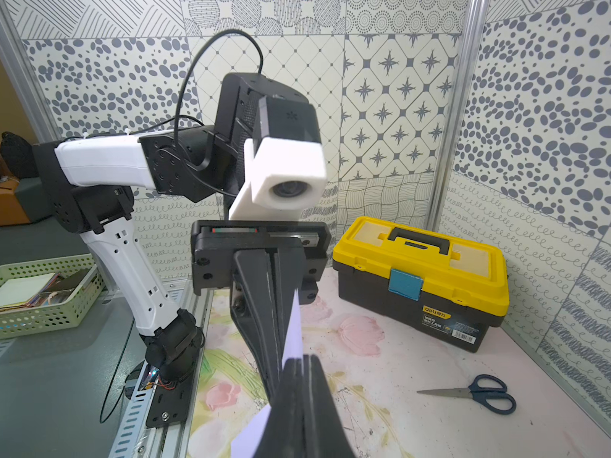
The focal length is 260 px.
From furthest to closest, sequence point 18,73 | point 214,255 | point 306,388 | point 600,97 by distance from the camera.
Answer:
1. point 18,73
2. point 600,97
3. point 214,255
4. point 306,388

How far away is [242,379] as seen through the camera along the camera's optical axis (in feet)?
1.77

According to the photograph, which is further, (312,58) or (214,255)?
(312,58)

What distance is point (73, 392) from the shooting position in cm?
51.7

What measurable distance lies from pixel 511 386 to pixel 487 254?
9.56 inches

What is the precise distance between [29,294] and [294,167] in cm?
95.8

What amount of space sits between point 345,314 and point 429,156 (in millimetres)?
509

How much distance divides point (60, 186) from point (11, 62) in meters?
0.40

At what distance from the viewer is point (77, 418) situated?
0.48 meters

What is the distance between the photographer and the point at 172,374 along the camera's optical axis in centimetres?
51.1

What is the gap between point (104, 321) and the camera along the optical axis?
0.66 metres

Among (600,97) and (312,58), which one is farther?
(312,58)

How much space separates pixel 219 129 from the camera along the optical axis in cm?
23.1

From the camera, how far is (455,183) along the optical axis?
0.78m

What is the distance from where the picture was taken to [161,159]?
25.4 cm

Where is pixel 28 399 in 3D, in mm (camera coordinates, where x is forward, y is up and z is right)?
(506, -318, -554)

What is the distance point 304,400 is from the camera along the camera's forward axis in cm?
7.4

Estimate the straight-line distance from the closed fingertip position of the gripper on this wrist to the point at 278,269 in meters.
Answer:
0.07

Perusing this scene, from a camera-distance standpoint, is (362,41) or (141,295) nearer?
(141,295)

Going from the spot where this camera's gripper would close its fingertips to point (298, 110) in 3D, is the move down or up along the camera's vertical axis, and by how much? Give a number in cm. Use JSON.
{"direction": "up", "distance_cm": 10.5}

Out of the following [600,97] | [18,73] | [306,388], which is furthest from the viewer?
[18,73]

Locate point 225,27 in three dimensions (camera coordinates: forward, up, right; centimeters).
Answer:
(54.9, 41.2, -17.6)

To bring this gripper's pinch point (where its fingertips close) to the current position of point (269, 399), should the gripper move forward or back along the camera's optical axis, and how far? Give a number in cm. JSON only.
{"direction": "forward", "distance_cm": 4.4}

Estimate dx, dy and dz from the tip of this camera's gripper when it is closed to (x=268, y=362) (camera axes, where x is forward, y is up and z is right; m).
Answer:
(0.046, -0.020, -0.019)

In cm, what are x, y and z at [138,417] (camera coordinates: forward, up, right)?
(47.8, -32.8, -31.3)

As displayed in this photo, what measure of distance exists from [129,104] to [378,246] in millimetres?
658

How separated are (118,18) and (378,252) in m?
0.72
